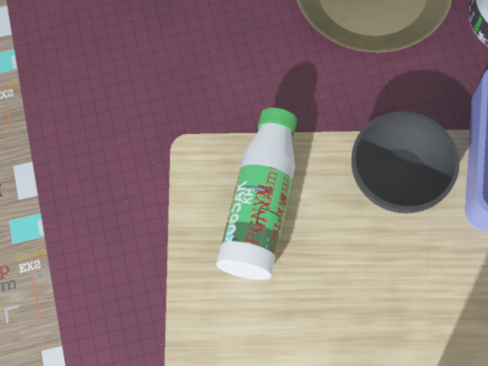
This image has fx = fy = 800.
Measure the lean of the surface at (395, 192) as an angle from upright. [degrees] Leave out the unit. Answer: 90
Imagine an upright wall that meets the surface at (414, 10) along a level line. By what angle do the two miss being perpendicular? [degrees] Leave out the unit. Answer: 0
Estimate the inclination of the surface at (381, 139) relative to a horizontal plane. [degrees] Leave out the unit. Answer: 46
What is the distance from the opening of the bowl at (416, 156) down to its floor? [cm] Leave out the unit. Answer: 3
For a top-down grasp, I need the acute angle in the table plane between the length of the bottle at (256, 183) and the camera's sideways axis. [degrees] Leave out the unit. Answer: 77
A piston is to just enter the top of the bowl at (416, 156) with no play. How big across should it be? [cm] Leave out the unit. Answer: 8
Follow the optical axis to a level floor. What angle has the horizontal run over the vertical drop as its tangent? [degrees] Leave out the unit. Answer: 22
